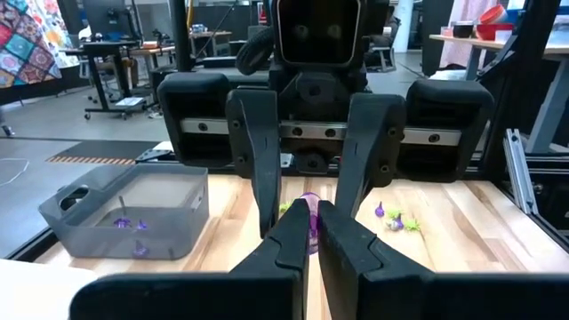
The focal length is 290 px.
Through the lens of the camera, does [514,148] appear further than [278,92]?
Yes

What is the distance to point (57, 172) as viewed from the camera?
2519 millimetres

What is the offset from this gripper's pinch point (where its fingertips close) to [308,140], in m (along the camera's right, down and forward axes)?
(0.003, -0.033, 0.069)

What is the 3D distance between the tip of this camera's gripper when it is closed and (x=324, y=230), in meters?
0.025

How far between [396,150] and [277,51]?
0.089 meters

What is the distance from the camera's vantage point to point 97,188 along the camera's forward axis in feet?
1.539

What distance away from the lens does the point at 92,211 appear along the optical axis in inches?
18.03

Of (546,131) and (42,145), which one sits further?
(42,145)

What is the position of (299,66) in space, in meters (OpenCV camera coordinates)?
(0.007, -0.058, 0.174)

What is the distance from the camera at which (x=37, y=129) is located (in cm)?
356.5

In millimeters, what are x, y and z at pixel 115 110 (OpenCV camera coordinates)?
(-2334, -707, 3879)

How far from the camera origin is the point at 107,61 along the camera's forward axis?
409.3cm

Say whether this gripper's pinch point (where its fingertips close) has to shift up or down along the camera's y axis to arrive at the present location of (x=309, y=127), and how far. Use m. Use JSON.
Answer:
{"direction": "up", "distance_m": 0.040}

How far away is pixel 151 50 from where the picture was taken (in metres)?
4.191

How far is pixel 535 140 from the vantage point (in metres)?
1.910

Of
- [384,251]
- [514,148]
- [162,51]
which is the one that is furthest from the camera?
[162,51]

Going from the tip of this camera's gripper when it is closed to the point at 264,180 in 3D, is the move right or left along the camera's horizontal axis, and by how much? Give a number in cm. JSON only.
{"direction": "left", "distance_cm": 2.0}

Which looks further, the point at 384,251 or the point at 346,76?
the point at 346,76

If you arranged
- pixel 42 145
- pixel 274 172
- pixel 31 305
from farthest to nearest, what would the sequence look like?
1. pixel 42 145
2. pixel 31 305
3. pixel 274 172

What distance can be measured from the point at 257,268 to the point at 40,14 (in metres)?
6.279

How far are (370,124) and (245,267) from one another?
0.346 feet

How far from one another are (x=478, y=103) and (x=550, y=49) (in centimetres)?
189.3

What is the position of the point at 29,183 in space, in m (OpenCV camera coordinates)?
(-2.122, 0.172, 2.348)

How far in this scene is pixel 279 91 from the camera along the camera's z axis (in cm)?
17.3

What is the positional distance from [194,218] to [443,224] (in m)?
0.372

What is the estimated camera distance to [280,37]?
0.162 metres

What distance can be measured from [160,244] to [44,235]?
192 millimetres
